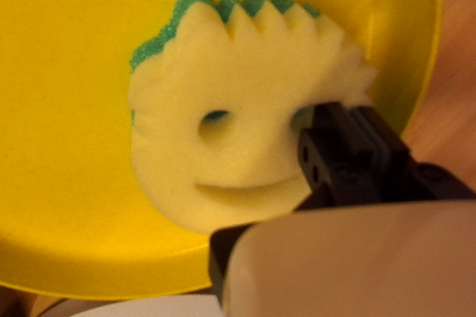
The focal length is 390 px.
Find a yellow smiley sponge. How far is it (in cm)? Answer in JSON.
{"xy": [249, 59], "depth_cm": 13.7}
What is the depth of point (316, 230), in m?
0.074
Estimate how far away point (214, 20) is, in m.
0.131
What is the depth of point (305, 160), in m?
0.143
